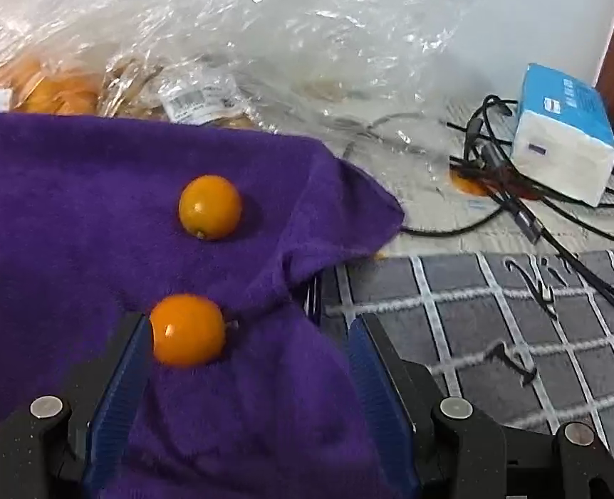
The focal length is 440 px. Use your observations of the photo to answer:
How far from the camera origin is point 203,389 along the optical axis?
0.18m

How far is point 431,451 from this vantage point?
72 millimetres

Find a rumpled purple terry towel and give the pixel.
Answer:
(43, 182)

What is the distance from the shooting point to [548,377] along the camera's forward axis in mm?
196

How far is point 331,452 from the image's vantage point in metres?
0.13

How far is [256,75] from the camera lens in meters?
0.29

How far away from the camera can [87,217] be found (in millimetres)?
232

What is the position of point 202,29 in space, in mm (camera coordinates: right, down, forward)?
(-75, -164, 292)

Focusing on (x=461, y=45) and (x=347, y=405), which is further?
(x=461, y=45)

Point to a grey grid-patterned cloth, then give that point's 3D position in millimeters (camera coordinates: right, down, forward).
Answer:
[563, 317], at (155, 44, 230)

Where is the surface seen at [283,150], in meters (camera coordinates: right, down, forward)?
(-0.013, -0.058, 0.252)

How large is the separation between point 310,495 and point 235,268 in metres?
0.13

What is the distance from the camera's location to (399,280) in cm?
23.3

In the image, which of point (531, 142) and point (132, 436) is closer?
point (132, 436)

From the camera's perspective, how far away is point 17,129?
245 millimetres

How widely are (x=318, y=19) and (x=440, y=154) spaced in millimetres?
136

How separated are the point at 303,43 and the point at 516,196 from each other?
0.635 ft

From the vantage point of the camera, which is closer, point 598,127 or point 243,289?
point 243,289

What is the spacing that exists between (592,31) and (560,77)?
11.4 centimetres
